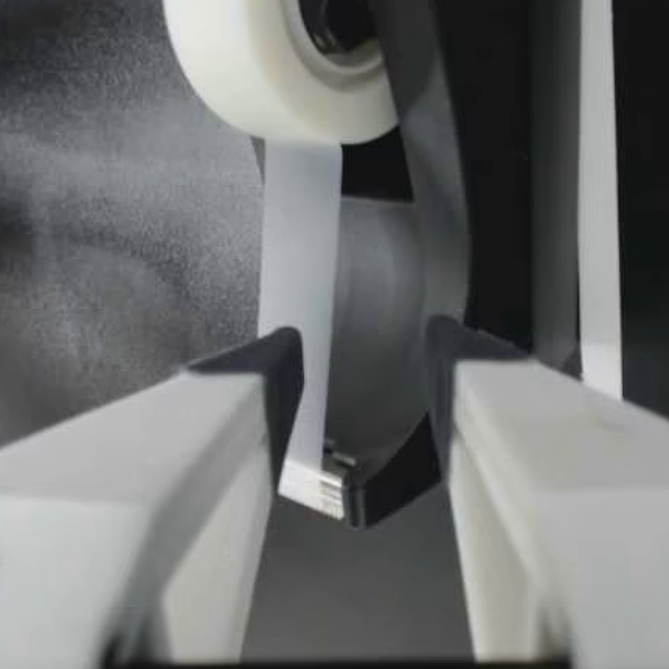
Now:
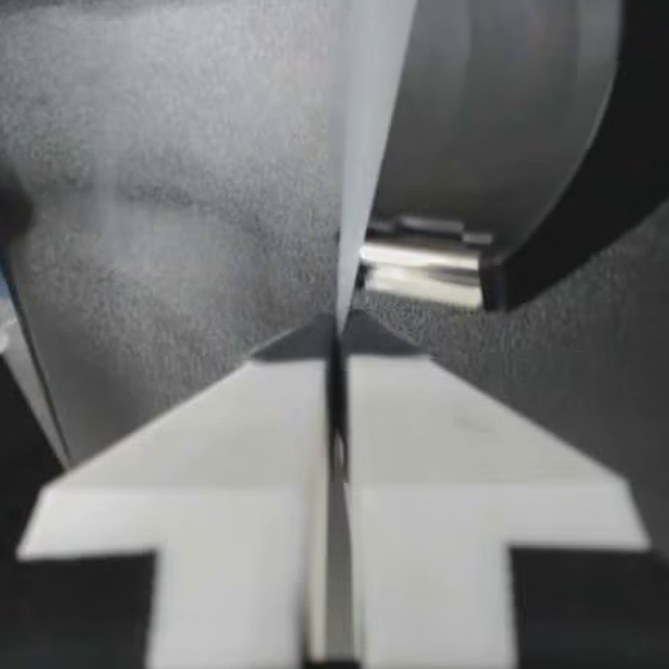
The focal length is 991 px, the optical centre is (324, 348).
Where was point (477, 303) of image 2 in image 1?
[341, 516]
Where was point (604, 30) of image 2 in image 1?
[456, 291]
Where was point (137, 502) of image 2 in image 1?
on the gripper
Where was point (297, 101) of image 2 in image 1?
[229, 255]
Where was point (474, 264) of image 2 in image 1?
[339, 482]
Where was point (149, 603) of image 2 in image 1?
on the gripper
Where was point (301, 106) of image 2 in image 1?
[233, 259]
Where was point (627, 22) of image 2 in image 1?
[476, 286]
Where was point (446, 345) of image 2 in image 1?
hidden
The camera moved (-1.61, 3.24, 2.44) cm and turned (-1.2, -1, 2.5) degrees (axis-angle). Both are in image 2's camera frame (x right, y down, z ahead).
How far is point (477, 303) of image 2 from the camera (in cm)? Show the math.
Match in image 1: (341, 516)
Lens distortion: small
Corrected for the turn = (341, 516) rotated by (1.2, 1, -2.5) degrees = (365, 494)
Disparity in y = 494 - 303 = 191 px
Pixels from centre = 494 - 348 = 146 px
Depth = (focal length × move down - pixels from centre × move ahead) / disparity = (991 × 3.24 - 146 × 2.44) / 191 = (3210.84 - 356.24) / 191 = 2854.6 / 191 = 14.9 cm
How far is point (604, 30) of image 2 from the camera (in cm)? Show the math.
Match in image 1: (456, 291)
Lens distortion: small
Corrected for the turn = (456, 291) rotated by (1.2, 1, -2.5) degrees = (471, 264)
Disparity in y = 264 - 30 = 234 px
Pixels from centre = 264 - 348 = -84 px
Depth = (focal length × move down - pixels from centre × move ahead) / disparity = (991 × 3.24 - (-84) × 2.44) / 234 = (3210.84 - (-204.96)) / 234 = 3415.8 / 234 = 14.6 cm
